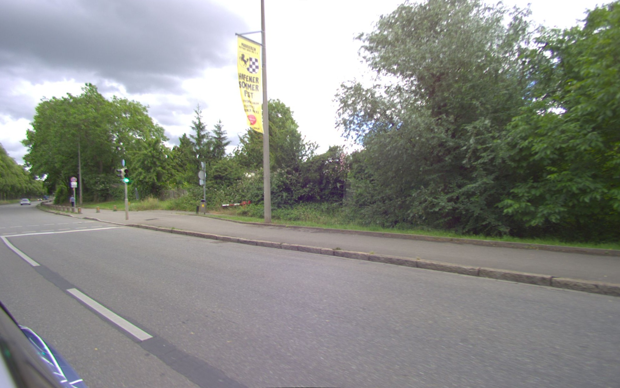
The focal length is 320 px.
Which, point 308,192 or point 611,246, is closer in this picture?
point 611,246

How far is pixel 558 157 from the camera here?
27.4 ft

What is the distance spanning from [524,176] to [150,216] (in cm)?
2252

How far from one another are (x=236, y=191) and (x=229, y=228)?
558 inches

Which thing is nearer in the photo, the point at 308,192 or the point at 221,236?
the point at 221,236

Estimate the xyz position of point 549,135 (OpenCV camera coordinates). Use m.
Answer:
(6.53, -1.48, 8.63)

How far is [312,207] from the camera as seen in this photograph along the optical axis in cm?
2482

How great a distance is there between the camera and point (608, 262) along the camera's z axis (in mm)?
5881

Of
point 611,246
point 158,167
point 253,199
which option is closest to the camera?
point 611,246

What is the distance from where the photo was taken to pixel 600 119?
7.41 metres

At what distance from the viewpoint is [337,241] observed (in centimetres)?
941

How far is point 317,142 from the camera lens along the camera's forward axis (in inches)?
1060

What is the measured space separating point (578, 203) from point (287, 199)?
18.7m

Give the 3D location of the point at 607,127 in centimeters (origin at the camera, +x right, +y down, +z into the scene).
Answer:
(718, -151, 765)

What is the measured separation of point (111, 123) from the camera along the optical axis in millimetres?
42953

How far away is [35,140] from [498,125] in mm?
65774

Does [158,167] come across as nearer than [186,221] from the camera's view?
No

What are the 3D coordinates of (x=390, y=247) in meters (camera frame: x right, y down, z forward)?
(2.16, 1.35, 8.19)

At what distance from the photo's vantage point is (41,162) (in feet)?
170

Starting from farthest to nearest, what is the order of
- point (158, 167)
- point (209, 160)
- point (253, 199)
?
point (158, 167)
point (209, 160)
point (253, 199)

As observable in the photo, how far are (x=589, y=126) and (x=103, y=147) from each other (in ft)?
170

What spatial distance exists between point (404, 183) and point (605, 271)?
7577 mm

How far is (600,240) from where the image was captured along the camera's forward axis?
8.04 metres
